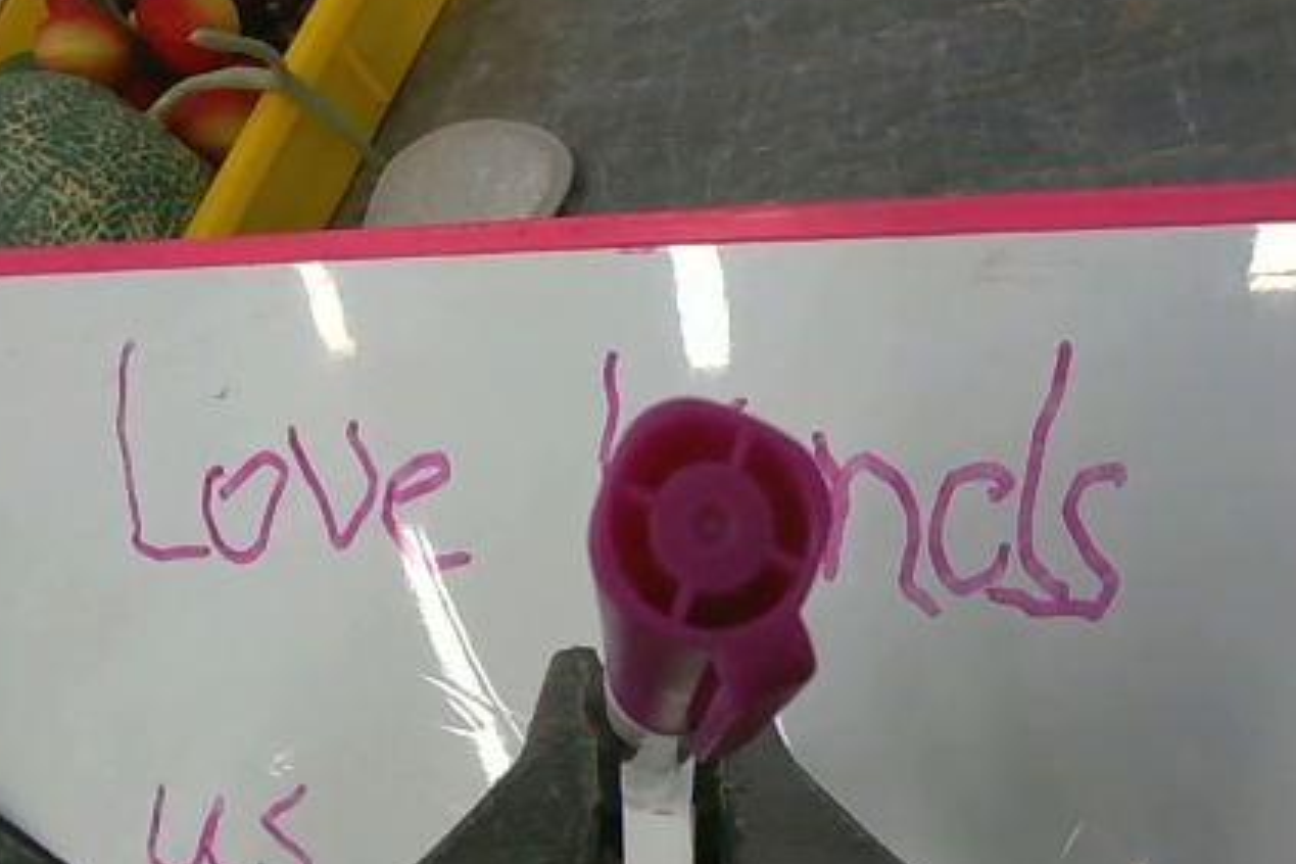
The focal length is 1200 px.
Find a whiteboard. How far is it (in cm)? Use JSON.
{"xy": [1242, 586], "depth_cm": 16.9}
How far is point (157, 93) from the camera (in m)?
0.511
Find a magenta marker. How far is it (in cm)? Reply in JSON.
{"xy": [709, 522], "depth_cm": 6.3}
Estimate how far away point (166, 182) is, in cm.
45.1
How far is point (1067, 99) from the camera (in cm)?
41.0
